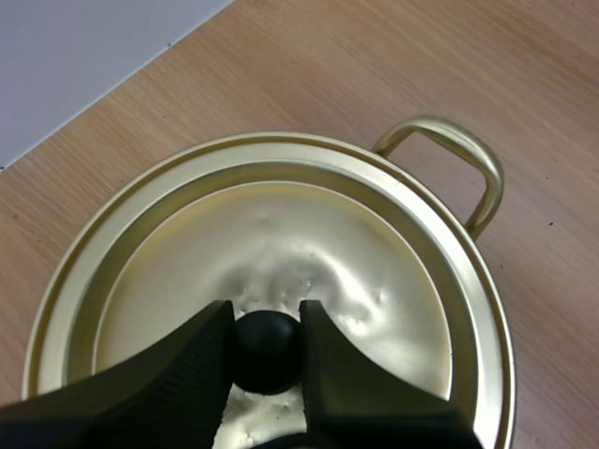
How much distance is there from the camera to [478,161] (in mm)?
137

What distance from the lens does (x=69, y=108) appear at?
0.25 m

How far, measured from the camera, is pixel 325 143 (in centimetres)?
15.0

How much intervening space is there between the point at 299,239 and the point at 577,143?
7.96 inches

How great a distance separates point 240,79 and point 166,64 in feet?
0.18

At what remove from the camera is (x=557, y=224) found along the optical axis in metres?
0.21

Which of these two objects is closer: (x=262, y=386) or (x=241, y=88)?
(x=262, y=386)

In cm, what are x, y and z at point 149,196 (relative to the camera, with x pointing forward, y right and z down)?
(14.8, -6.4, -1.1)

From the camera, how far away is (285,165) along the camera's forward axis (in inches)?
5.87

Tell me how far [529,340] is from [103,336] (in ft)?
0.69

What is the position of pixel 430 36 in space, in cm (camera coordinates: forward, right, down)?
(25.7, 8.8, -13.4)

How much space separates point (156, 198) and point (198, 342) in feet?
0.25

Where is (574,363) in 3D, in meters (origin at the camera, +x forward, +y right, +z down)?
(0.193, 0.144, 0.075)

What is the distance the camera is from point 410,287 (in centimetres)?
14.0

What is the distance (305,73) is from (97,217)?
0.553 feet

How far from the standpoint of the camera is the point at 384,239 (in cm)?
14.3

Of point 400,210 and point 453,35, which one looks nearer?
point 400,210

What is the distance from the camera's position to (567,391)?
190 mm

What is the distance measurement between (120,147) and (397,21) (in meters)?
0.21

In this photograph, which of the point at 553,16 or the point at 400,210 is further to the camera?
the point at 553,16

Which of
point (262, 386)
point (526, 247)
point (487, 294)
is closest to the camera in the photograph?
point (262, 386)

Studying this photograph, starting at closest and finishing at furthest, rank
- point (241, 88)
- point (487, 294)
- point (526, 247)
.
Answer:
point (487, 294) < point (526, 247) < point (241, 88)

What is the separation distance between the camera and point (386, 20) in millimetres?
263
